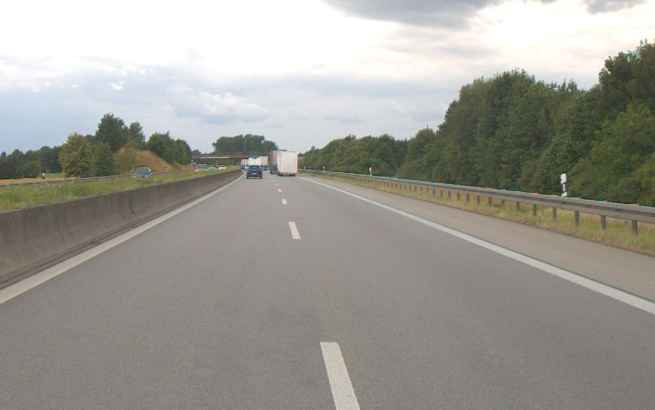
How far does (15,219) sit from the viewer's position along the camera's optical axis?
1384 centimetres

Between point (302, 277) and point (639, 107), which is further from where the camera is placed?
point (639, 107)

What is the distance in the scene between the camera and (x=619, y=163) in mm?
77347

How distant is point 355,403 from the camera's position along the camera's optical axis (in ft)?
20.9

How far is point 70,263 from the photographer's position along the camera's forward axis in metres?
14.9

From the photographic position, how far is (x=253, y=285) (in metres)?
12.4

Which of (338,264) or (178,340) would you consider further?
(338,264)

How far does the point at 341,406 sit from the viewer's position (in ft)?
20.7

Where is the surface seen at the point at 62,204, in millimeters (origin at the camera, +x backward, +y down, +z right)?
(-16942, -4, -4612)

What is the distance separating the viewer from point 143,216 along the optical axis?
25.9 meters

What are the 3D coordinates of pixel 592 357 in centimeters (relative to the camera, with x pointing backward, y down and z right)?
(-813, 118, 215)

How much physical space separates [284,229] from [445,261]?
7.98 meters

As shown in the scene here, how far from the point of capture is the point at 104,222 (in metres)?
20.5

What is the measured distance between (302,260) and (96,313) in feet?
20.3

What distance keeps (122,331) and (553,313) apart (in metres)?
4.51

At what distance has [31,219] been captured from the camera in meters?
14.7

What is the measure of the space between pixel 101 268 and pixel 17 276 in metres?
1.45

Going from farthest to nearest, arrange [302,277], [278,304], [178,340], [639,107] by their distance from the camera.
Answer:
[639,107], [302,277], [278,304], [178,340]

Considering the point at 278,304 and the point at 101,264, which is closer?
the point at 278,304

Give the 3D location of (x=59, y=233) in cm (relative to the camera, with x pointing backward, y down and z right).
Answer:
(-1646, 46, -452)

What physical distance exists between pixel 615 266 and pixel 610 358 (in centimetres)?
769

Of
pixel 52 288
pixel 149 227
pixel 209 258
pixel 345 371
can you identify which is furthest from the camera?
pixel 149 227

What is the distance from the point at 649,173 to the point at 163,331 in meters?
66.6
